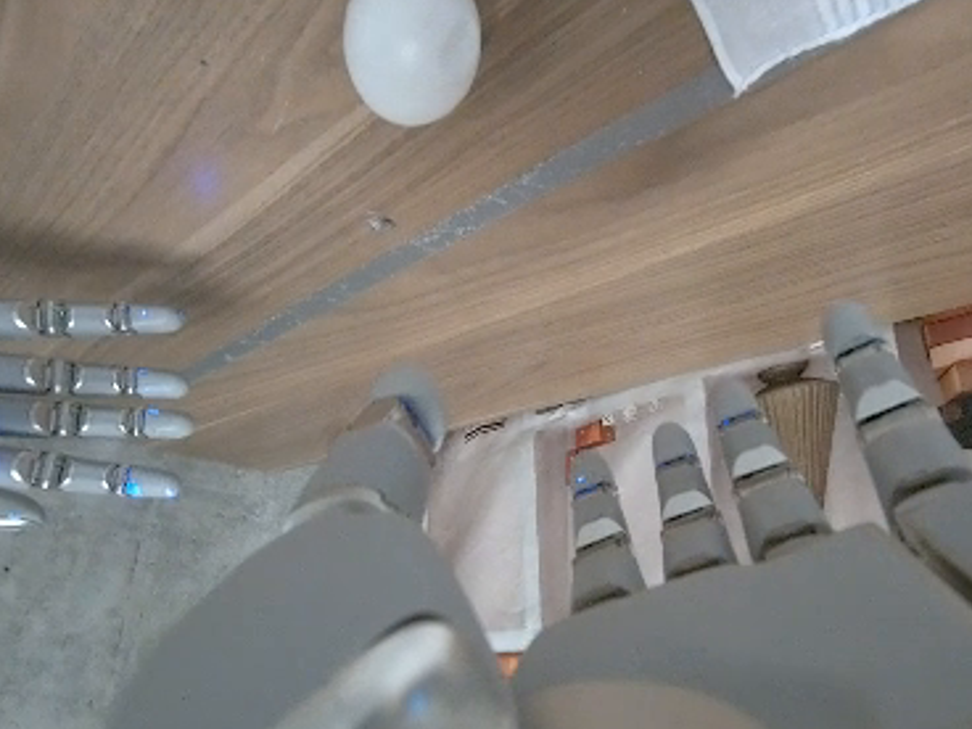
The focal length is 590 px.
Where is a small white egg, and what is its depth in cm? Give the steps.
Location: (413, 19)
Endpoints: (344, 38), (479, 38)
Apparent span = 479 - 344 = 135 px
Actual span: about 4.3 cm
Distance = focal length * actual span / apparent span = 590 * 4.3 / 135 = 18.8 cm
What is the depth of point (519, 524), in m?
0.611
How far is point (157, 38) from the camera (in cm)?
22.4
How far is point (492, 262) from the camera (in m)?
0.364
